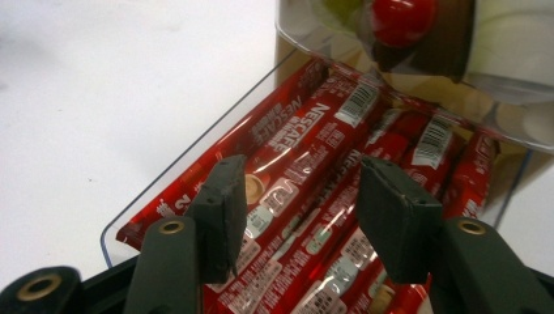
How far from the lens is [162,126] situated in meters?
0.23

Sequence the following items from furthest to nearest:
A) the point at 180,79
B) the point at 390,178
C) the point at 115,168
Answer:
the point at 180,79, the point at 115,168, the point at 390,178

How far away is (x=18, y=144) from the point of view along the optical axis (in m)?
0.22

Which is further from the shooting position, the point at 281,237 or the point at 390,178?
the point at 281,237

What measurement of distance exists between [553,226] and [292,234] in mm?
193

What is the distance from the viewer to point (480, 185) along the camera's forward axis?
118 mm

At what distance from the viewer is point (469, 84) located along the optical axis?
0.329 feet

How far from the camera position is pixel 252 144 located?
0.14 meters

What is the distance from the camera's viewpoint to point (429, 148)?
0.13 m

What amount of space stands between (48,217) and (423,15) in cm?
22.8

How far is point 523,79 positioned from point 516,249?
14.6 cm

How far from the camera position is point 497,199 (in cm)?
11.7

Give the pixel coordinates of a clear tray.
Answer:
[197,160]

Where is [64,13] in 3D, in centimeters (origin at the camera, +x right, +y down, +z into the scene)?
(-26.0, -17.6, 34.6)

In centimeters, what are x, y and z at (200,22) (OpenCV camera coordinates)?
(-9.3, -16.3, 34.5)

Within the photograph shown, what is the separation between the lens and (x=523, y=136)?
0.326 feet

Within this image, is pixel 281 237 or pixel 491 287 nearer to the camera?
pixel 491 287

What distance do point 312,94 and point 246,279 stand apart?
0.10 meters
